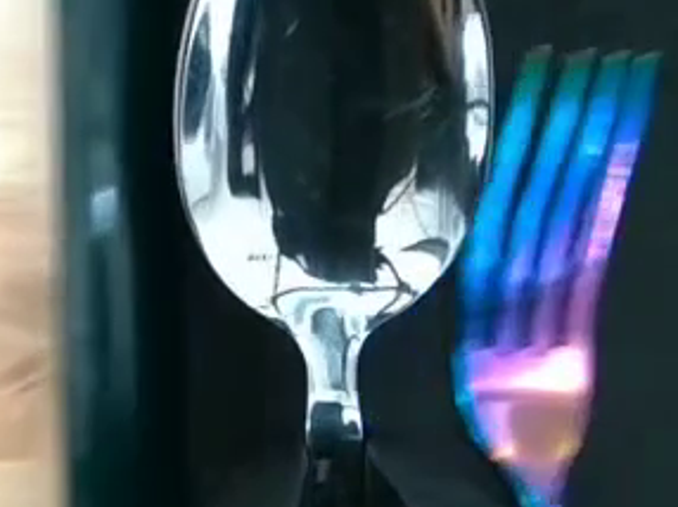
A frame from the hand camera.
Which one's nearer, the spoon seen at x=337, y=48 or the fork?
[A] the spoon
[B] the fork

A

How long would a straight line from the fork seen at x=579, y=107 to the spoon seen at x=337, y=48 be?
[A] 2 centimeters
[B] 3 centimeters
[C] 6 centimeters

C

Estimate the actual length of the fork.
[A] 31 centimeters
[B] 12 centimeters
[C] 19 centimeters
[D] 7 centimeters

D

